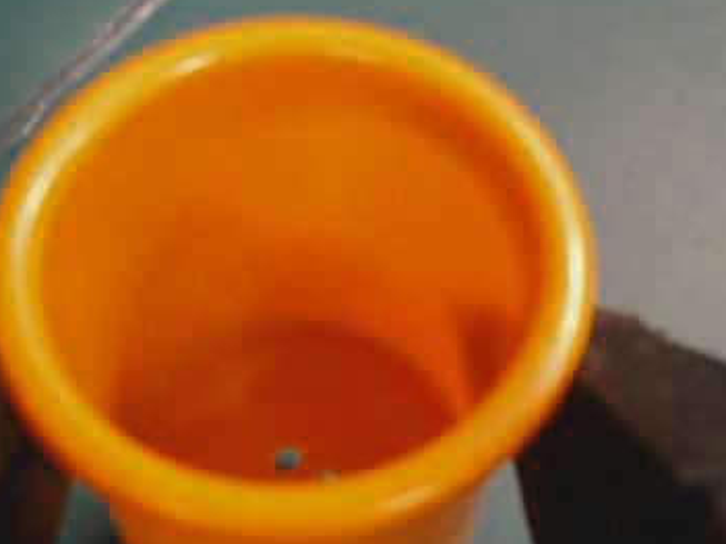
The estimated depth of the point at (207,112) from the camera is 0.137 meters.
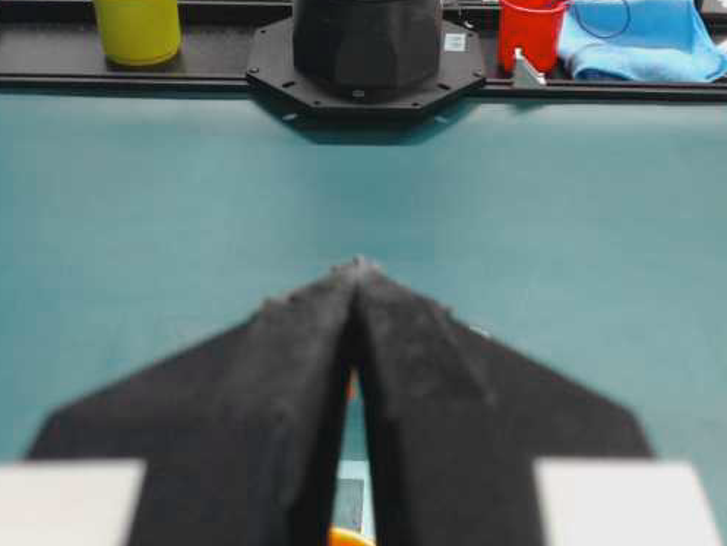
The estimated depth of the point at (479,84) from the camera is 0.809 meters.
